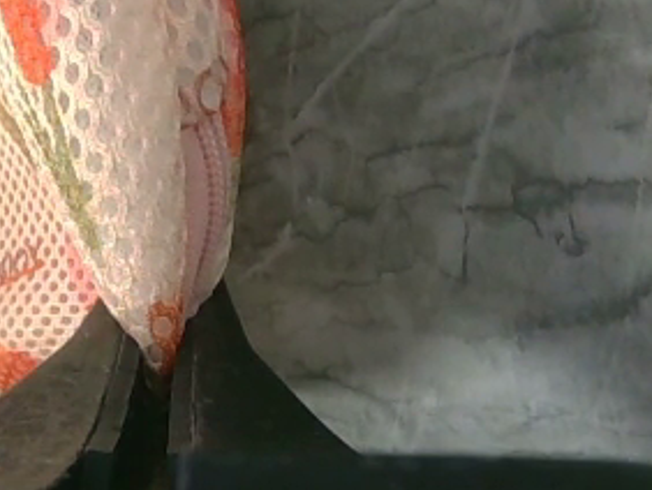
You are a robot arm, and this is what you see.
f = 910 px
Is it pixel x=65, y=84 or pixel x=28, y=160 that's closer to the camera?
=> It looks like pixel x=65, y=84 is nearer.
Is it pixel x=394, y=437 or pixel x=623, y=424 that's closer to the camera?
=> It looks like pixel x=623, y=424 is nearer.
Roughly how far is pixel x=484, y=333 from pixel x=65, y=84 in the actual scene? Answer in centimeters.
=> Estimated: 8.1 centimetres.
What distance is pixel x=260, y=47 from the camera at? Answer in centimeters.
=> Looks like 16.9 centimetres.
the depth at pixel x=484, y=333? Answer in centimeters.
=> Maybe 15.5 centimetres.
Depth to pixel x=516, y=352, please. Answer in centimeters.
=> Looks like 15.2 centimetres.
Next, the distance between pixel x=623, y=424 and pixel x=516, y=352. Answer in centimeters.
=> That's roughly 1.8 centimetres.
